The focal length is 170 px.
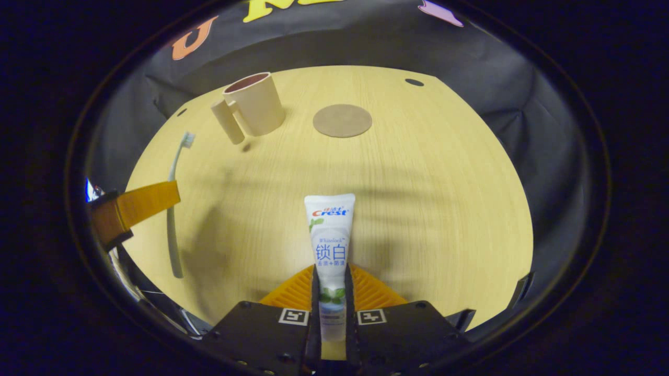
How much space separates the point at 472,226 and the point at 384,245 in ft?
0.398

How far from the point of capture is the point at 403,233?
16.3cm

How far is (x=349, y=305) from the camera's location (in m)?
0.079

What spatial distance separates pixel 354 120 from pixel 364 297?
268 mm

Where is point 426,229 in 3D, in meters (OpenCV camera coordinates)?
(0.100, 0.046, 0.162)

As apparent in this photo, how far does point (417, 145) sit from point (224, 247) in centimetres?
30.6

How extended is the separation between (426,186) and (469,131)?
202 mm

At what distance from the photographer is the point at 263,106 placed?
0.682 ft

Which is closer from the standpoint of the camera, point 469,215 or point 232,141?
point 469,215

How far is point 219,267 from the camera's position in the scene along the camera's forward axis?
0.151 meters

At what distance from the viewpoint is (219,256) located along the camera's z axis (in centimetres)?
15.8

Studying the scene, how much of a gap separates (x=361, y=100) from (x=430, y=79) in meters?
0.345

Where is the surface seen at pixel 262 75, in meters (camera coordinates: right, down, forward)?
(-0.124, -0.225, 0.198)

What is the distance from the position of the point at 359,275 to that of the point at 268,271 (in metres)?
0.097

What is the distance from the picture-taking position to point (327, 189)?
0.194 meters

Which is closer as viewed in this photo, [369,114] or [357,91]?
[369,114]

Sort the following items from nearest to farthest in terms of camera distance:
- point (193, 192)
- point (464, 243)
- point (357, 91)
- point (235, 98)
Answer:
point (464, 243)
point (235, 98)
point (193, 192)
point (357, 91)

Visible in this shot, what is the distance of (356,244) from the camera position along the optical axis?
162 mm

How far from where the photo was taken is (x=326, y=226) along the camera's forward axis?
0.474 ft

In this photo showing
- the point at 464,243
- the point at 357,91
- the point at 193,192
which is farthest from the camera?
the point at 357,91

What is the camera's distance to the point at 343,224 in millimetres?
147

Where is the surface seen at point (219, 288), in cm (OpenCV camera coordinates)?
(-14.4, 13.5, 13.7)

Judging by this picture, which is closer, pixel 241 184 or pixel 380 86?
pixel 241 184
